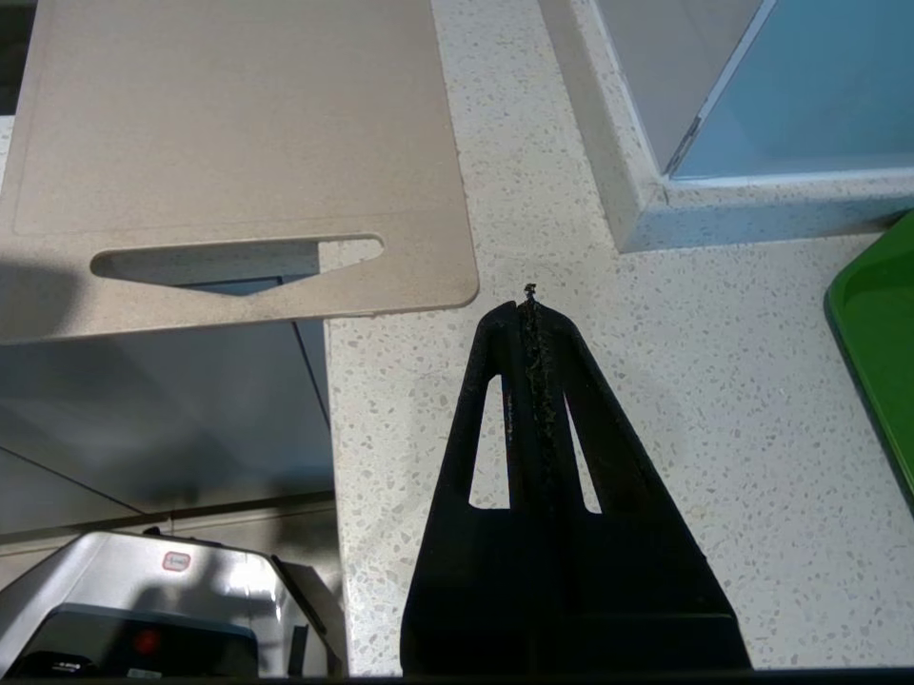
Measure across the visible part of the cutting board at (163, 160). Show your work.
True size ≈ 24.6 cm
Edge pixels: (5, 174), (453, 137)
Size in pixels = √((453 − 5)² + (174 − 137)²) = 450 px
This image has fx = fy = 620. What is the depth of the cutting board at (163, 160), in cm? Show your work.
Distance from the camera = focal length × true size / size in pixels = 620 × 24.6 / 450 = 33.9 cm
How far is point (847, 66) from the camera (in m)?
0.296
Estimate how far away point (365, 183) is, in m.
0.353
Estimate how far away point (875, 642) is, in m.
0.293
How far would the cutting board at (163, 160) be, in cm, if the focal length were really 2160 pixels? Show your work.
Distance from the camera = focal length × true size / size in pixels = 2160 × 24.6 / 450 = 118.1 cm
